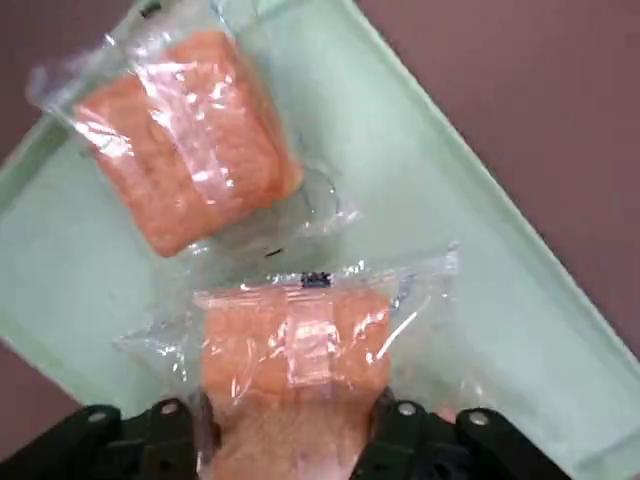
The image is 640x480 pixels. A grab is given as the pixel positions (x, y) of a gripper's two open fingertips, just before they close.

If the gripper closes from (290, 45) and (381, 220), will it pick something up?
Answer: No

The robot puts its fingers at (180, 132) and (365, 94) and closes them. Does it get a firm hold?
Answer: No

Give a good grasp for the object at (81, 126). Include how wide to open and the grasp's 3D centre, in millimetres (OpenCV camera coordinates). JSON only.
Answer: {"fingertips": [[167, 43], [261, 222]], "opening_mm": 90, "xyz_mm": [-49, -50, 180]}

